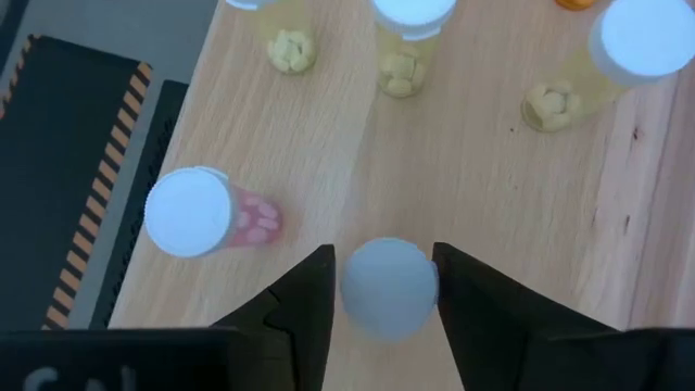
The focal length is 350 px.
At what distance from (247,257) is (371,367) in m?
0.07

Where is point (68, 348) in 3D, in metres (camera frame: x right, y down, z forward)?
(-0.029, 0.015, 0.036)

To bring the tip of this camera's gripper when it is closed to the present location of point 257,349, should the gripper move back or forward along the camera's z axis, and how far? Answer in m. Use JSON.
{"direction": "back", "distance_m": 0.066}

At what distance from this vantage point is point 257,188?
16.3 centimetres

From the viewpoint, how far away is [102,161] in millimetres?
1215

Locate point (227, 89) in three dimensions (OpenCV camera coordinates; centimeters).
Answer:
(-6.0, -5.3, 16.9)

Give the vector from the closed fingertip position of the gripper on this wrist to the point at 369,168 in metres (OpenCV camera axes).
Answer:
(-0.002, -0.033, 0.051)

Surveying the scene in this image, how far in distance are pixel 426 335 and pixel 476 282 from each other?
0.09m

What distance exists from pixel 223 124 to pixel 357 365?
0.414 feet

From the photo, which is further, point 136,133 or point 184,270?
point 136,133

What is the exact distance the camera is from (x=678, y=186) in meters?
0.29

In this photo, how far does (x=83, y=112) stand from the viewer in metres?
1.24

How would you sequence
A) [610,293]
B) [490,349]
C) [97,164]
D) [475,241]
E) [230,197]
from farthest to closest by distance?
1. [97,164]
2. [610,293]
3. [475,241]
4. [230,197]
5. [490,349]

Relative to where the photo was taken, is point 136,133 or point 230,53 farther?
point 136,133

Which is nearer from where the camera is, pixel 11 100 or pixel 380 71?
pixel 380 71

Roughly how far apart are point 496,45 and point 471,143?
4.9 cm

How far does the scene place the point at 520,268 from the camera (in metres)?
0.15

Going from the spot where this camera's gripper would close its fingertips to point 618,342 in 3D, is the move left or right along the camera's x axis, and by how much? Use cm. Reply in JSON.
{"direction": "right", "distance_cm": 2.1}

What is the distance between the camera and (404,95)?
0.16m

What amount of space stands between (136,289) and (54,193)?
1413mm

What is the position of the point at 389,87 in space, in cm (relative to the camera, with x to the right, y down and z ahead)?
(1.7, -5.1, 16.0)

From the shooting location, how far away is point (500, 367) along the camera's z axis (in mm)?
68

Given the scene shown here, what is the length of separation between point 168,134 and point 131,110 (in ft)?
2.60

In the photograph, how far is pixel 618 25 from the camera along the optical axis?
3.91 inches

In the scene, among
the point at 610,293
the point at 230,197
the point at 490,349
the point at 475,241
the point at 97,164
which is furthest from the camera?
the point at 97,164

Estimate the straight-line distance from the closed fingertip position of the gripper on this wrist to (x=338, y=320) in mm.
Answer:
59

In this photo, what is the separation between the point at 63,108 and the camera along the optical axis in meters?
1.25
